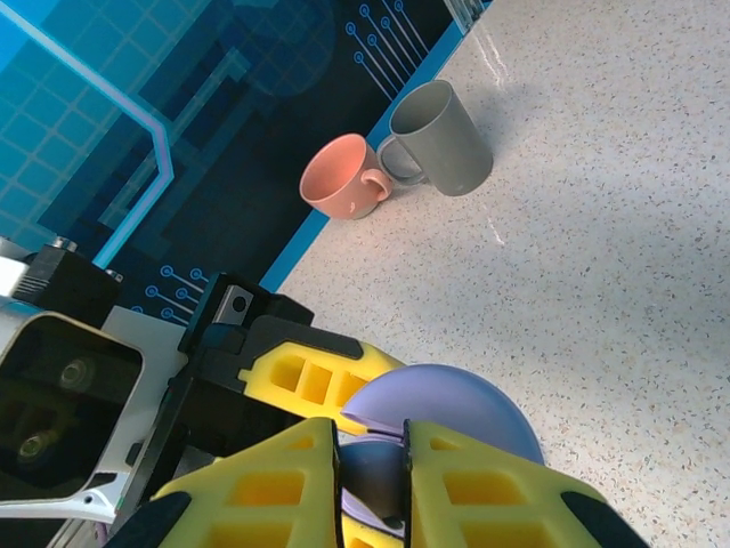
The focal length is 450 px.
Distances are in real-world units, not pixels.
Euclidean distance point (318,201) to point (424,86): 19.5 cm
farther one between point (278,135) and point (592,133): Point (278,135)
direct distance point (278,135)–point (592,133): 43.8 cm
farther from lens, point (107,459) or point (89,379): Point (107,459)
